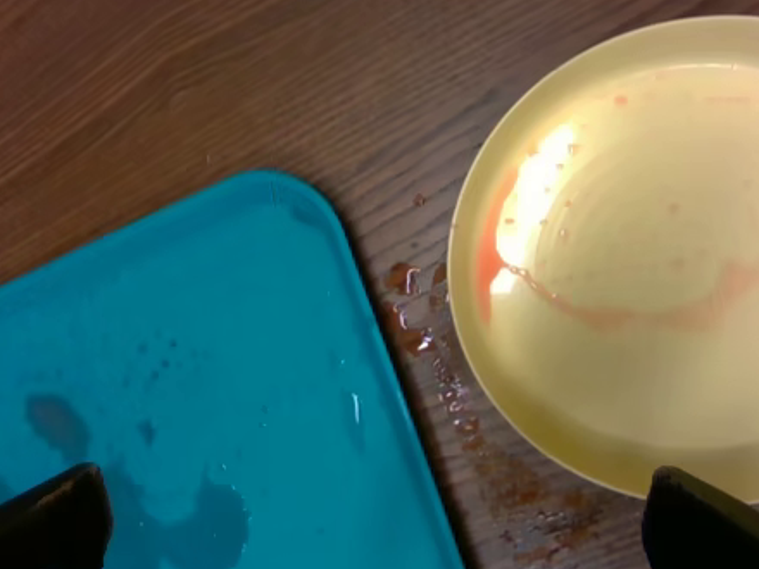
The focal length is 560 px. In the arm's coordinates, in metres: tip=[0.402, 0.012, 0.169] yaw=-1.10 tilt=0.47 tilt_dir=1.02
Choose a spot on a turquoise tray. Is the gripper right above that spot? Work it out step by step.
Turquoise tray: pixel (88, 385)
Spot straight below the gripper: (465, 368)
Gap right in the picture: about -0.221 m
Gap up in the picture: about -0.026 m
Picture right, in the arm's axes = (cos(yaw), sin(yaw)) = (cos(-1.10), sin(-1.10)) = (0.454, -0.891)
Picture up, in the arm's axes = (-sin(yaw), cos(yaw)) = (0.891, 0.454)
Move = gap right * picture right + gap up * picture up = -0.221 * (0.454, -0.891) + (-0.026) * (0.891, 0.454) = (-0.123, 0.185) m
Target = tip + move = (0.402, 0.012) + (-0.123, 0.185) = (0.279, 0.197) m
Distance to move = sqrt((-0.123)^2 + 0.185^2) = 0.222 m
Lined up (within 0.02 m)? 0.222 >= 0.02, so no
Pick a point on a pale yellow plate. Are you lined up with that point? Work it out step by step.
Pale yellow plate: pixel (708, 247)
Spot straight below the gripper: (465, 368)
Gap right in the picture: about 0.097 m
Gap up in the picture: about 0.051 m
Picture right, in the arm's axes = (cos(yaw), sin(yaw)) = (cos(-1.10), sin(-1.10)) = (0.454, -0.891)
Picture up, in the arm's axes = (-sin(yaw), cos(yaw)) = (0.891, 0.454)
Move = gap right * picture right + gap up * picture up = 0.097 * (0.454, -0.891) + 0.051 * (0.891, 0.454) = (0.089, -0.063) m
Target = tip + move = (0.402, 0.012) + (0.089, -0.063) = (0.491, -0.051) m
Distance to move = sqrt(0.089^2 + (-0.063)^2) = 0.109 m
Lined up (within 0.02 m)? 0.109 >= 0.02, so no
